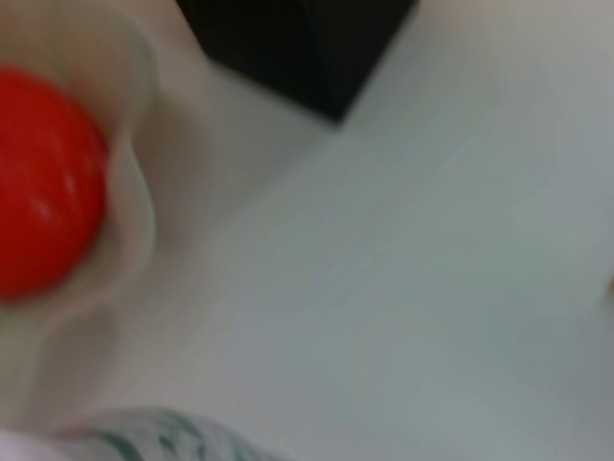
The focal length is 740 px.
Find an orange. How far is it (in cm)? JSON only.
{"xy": [43, 184], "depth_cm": 27.1}
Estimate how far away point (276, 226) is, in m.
0.294
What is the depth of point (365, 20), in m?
0.298
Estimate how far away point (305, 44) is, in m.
0.271
